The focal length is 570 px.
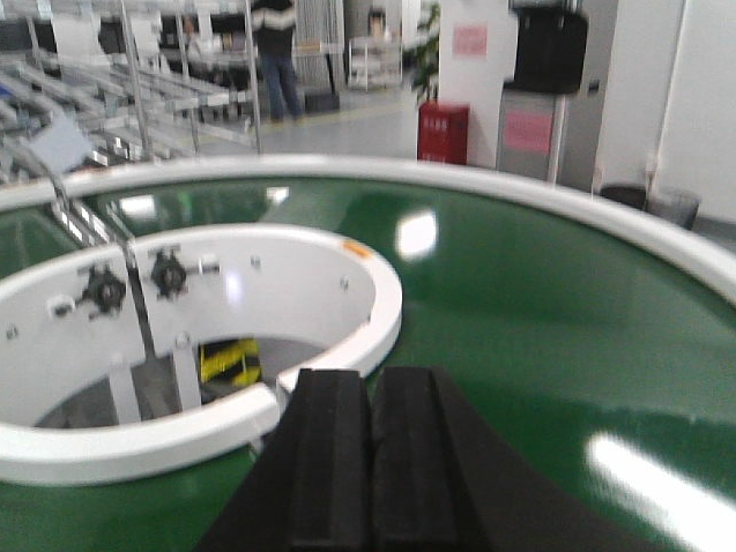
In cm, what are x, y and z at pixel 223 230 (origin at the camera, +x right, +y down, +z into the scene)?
(-26.9, -8.5, 105.8)

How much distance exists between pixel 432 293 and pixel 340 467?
2.705 ft

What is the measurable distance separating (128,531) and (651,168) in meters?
2.941

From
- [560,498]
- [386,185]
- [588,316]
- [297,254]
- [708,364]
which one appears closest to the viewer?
[560,498]

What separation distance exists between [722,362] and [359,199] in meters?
0.806

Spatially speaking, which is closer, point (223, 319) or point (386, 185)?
point (223, 319)

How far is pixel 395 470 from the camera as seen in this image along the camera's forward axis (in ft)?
0.300

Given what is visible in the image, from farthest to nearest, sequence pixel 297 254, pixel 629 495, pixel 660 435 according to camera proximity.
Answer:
pixel 297 254
pixel 660 435
pixel 629 495

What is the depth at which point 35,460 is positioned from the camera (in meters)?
0.555

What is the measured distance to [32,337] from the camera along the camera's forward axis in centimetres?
87.4

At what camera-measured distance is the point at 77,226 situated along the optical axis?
3.922 feet

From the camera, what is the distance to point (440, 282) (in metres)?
0.943

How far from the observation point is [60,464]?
557 millimetres

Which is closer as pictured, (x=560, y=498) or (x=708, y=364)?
(x=560, y=498)

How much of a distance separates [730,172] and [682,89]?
0.446m

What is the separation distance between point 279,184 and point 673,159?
2206 millimetres

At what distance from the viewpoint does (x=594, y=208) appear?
1.159m

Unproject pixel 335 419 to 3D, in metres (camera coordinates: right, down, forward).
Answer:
(-0.006, 0.025, 0.101)

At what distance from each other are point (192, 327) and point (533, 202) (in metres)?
0.764

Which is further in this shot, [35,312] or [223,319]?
[223,319]

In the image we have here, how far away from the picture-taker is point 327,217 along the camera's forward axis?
1.221m

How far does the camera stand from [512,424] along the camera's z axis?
25.01 inches

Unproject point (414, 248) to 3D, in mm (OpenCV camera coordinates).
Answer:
(86, -51, 1067)
